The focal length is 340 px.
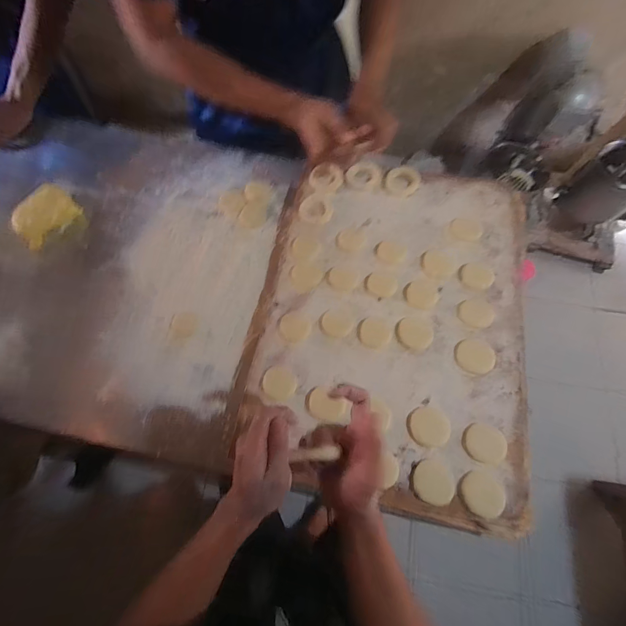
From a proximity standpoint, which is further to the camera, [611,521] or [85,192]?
[611,521]

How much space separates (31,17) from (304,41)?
1.822 feet

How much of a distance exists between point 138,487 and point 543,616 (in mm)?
1596

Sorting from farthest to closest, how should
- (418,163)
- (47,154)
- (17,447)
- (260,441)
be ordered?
(418,163)
(17,447)
(47,154)
(260,441)

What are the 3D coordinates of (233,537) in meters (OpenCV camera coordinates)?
(-0.085, 0.239, 0.361)

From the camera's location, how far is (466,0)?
1.288m

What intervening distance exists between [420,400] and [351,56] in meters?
0.682

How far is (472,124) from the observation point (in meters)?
1.592

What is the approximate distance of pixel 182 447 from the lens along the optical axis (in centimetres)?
51.5

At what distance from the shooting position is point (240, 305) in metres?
0.613

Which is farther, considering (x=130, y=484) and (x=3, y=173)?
(x=130, y=484)

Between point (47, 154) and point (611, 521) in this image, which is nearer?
point (47, 154)

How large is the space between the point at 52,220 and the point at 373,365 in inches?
25.82

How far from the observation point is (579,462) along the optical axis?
152.0 cm

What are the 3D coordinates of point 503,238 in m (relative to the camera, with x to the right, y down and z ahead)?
(0.345, -0.134, 0.612)

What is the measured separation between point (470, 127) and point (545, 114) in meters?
0.460

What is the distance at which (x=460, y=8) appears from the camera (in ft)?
4.305

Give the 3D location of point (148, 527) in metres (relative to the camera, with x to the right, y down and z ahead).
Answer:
(-0.710, 0.923, 1.458)

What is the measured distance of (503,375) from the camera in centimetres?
52.4

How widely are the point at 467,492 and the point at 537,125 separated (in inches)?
52.52

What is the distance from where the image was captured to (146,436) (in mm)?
524

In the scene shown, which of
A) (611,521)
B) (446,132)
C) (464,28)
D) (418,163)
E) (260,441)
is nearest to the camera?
(260,441)

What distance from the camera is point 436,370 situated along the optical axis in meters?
0.532
